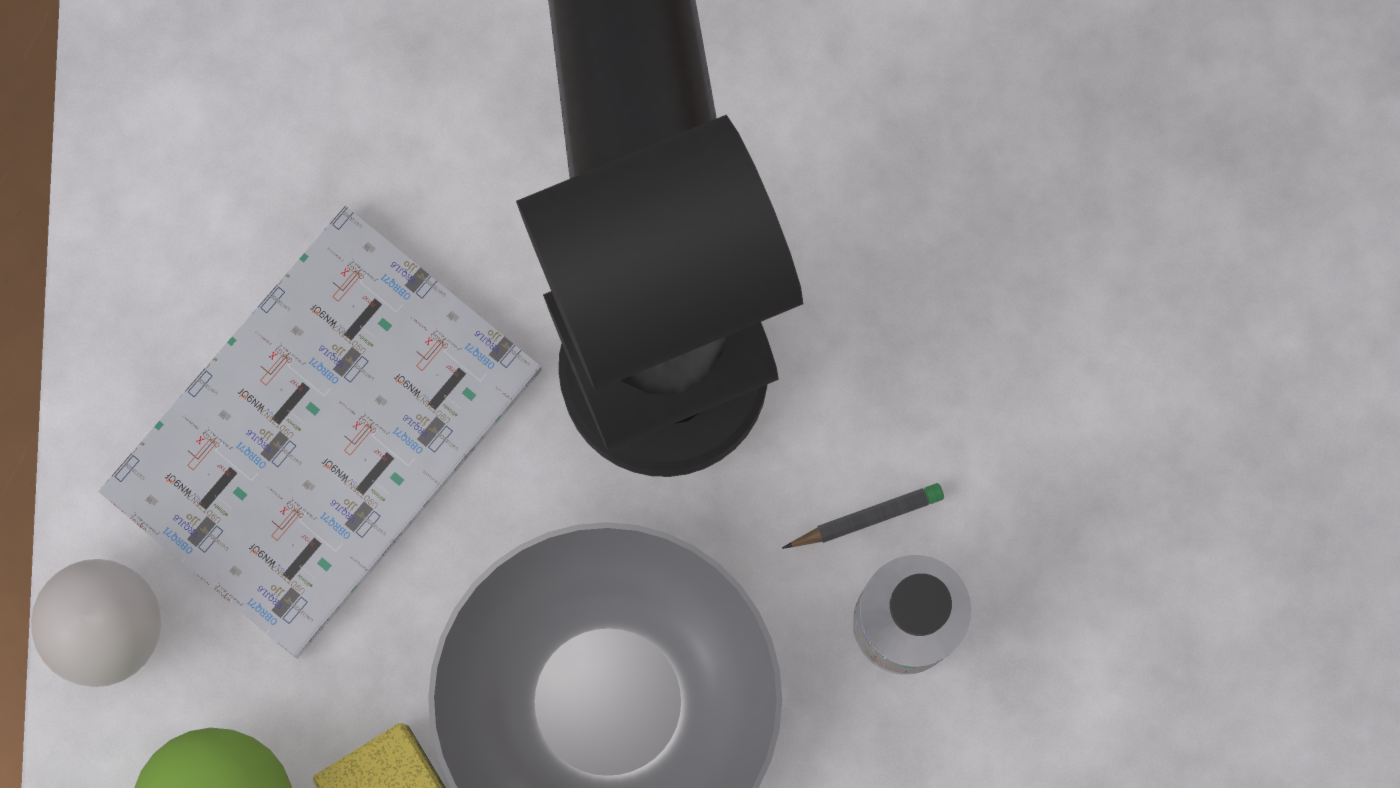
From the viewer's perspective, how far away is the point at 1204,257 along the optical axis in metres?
1.548

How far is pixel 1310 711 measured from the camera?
1510 millimetres

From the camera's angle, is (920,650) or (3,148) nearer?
(920,650)

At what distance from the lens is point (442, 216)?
1.553 m

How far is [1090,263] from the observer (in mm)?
1548

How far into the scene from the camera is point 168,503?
1517 mm

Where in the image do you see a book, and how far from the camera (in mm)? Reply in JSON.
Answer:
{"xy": [320, 431], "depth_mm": 1523}

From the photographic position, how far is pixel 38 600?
4.829 feet

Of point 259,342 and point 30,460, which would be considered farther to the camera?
point 30,460

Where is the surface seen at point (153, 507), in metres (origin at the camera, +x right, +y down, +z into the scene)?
(-0.292, 0.061, 1.517)

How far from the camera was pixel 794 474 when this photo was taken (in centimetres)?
153.1

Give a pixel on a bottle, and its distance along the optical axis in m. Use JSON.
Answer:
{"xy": [911, 614], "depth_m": 1.395}

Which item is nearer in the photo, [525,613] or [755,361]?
[755,361]

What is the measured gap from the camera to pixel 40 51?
2.365 metres

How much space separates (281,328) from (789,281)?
47.0cm

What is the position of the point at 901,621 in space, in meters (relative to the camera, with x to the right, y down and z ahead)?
(0.099, 0.112, 1.394)

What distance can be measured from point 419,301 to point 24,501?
0.881 metres

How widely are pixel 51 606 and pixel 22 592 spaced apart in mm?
864

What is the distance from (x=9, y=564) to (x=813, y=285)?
0.996 m
